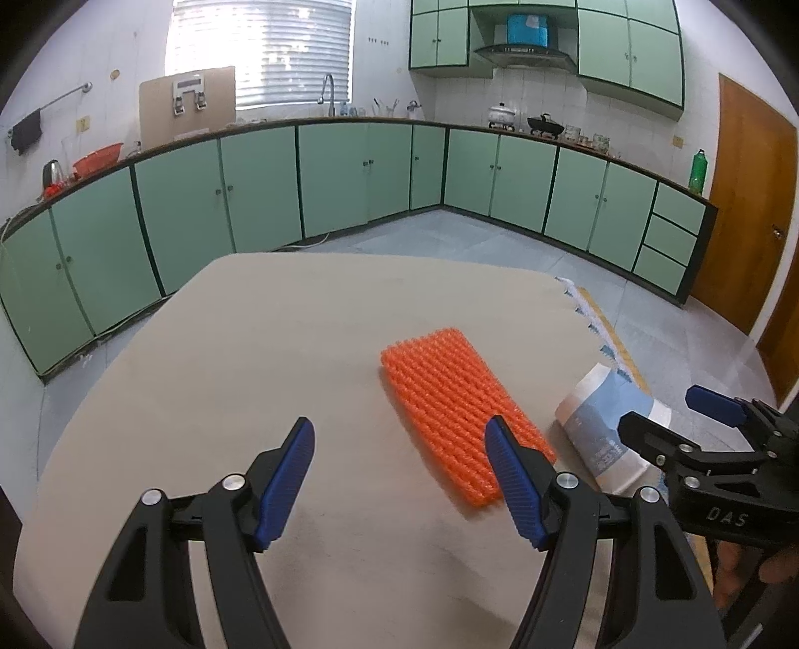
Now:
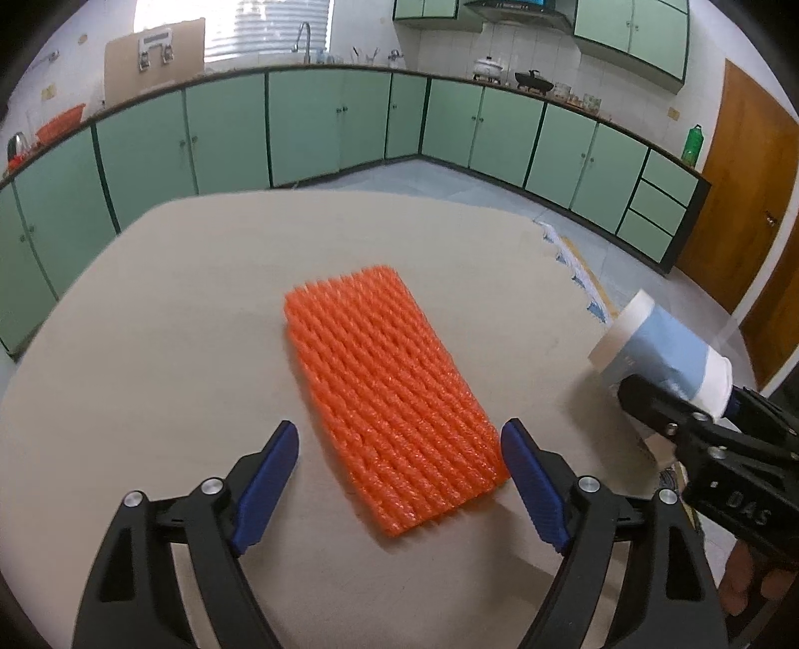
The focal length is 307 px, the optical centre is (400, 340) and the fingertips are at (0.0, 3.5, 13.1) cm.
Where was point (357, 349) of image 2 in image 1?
[442, 387]
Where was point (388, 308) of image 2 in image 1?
[459, 358]
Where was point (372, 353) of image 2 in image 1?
[452, 388]
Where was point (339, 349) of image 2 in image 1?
[429, 388]
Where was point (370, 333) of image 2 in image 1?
[449, 375]
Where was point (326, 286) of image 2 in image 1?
[411, 344]
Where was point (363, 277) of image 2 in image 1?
[437, 337]
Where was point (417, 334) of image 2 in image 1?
[481, 374]
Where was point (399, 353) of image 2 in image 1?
[470, 387]
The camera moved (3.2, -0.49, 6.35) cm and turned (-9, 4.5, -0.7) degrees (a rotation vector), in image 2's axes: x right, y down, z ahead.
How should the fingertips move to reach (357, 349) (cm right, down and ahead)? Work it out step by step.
Match in image 1: (442, 387)
Lens distortion: small
Without the rotation = (442, 387) rotated by (9, -4.5, 0.7) degrees = (417, 339)
Shift in x = 417 − 357 = 60 px
Pixels from centre = 417 − 400 = 17 px
Depth = (focal length × move right − pixels from centre × move ahead) / shift = (307 × 3.2 − 17 × 6.35) / 60 = (982.4 − 107.95) / 60 = 874.45 / 60 = 14.6 cm
Right of the camera = (x − centre x) × depth / focal length = (357 − 400) × 14.6 / 307 = -2.0 cm
Down from the camera = (y − centre y) × depth / focal length = (349 − 340) × 14.6 / 307 = 0.4 cm
Offset = (right, down, depth) − fingertips = (-2.0, 0.4, 14.6) − (0.0, 3.5, 13.1) = (-2.0, -3.1, 1.5) cm
Would closing now pinch that exact spot? no
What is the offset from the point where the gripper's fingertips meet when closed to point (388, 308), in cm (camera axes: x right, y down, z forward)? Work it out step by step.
Match in image 1: (459, 358)
Lens distortion: small
Without the rotation = (459, 358) rotated by (9, -4.5, 0.7) degrees = (434, 310)
Shift in x = 434 − 388 = 46 px
Pixels from centre = 434 − 400 = 34 px
Depth = (focal length × move right − pixels from centre × move ahead) / shift = (307 × 3.2 − 34 × 6.35) / 46 = (982.4 − 215.9) / 46 = 766.5 / 46 = 16.7 cm
Right of the camera = (x − centre x) × depth / focal length = (388 − 400) × 16.7 / 307 = -0.7 cm
Down from the camera = (y − centre y) × depth / focal length = (308 − 340) × 16.7 / 307 = -1.7 cm
Offset = (right, down, depth) − fingertips = (-0.7, -1.7, 16.7) − (0.0, 3.5, 13.1) = (-0.7, -5.2, 3.6) cm
Would closing now pinch that exact spot? no
